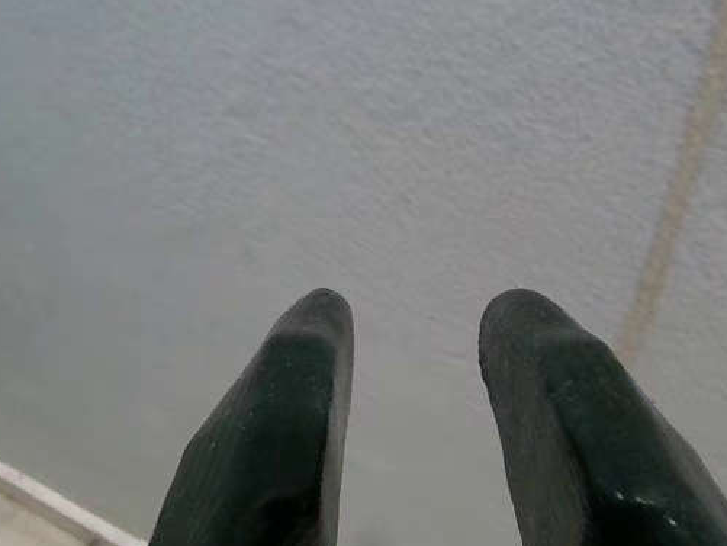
Measured from the camera, the farther of the spot at pixel (12, 38) and the spot at pixel (695, 397) is the spot at pixel (12, 38).
Of the two, the spot at pixel (678, 174) and the spot at pixel (478, 201), the one nearest the camera is the spot at pixel (678, 174).
The additional distance from the camera to the spot at pixel (77, 494), beyond the spot at pixel (48, 209), is 399 mm.
The spot at pixel (450, 18) is at a depth of 178 mm.
The vector from the spot at pixel (695, 397) to the spot at pixel (12, 38) has a length of 335 mm.
